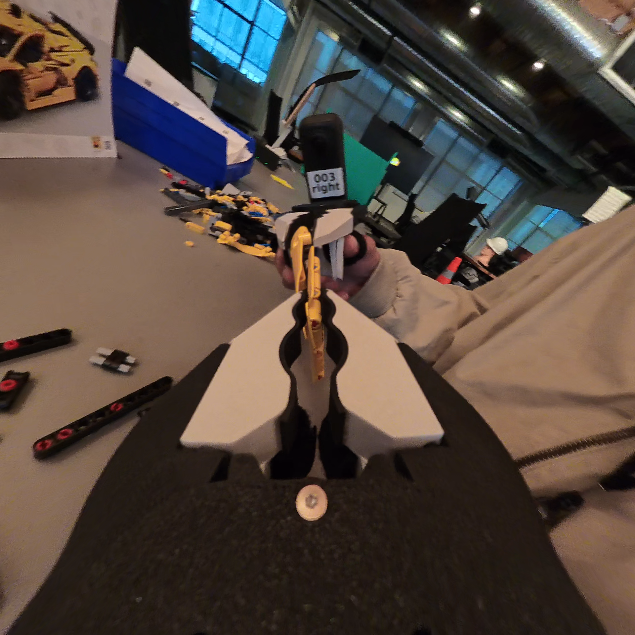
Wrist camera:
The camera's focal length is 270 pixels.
Input: Estimate the camera's range to the blue bin at x=172, y=137.
Output: That's 48.6 cm.
Input: Find which of pixel x=55, y=387 and the tan sleeve at x=429, y=309 lies farther from the camera.
Output: The tan sleeve at x=429, y=309 lies farther out.
Input: How far from the camera would you say pixel x=551, y=43 is?
Output: 258.6 cm from the camera.
Input: What's the spatial distance between the blue bin at x=172, y=137 and the tan sleeve at x=429, y=309?
Output: Roughly 53.9 cm.
Input: Depth reading at pixel x=501, y=403?
Output: Approximately 26.3 cm.
Input: Range to pixel x=148, y=464?
Output: Roughly 5.9 cm.
Input: i need the depth for pixel x=317, y=234
Output: It's 18.7 cm away.
Input: In this image, which is closer: pixel x=413, y=7 or pixel x=197, y=333?
Output: Looks like pixel x=197, y=333.
